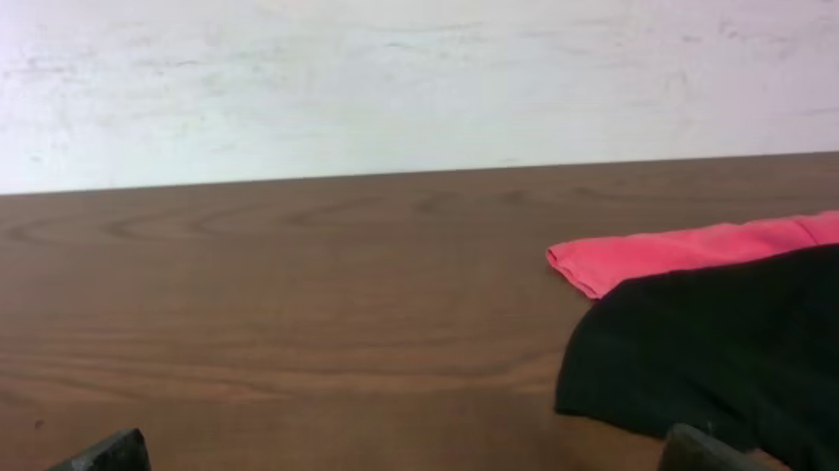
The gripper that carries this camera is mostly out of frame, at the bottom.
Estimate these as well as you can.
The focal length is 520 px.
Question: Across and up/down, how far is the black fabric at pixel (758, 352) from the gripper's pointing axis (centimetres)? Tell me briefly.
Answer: You'd move 21.9 cm right and 10.0 cm down.

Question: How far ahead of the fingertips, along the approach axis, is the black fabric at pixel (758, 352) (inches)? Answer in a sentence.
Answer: Counting only the direction the gripper points, the black fabric at pixel (758, 352) is ahead of the jaw tips by 7.8 in.

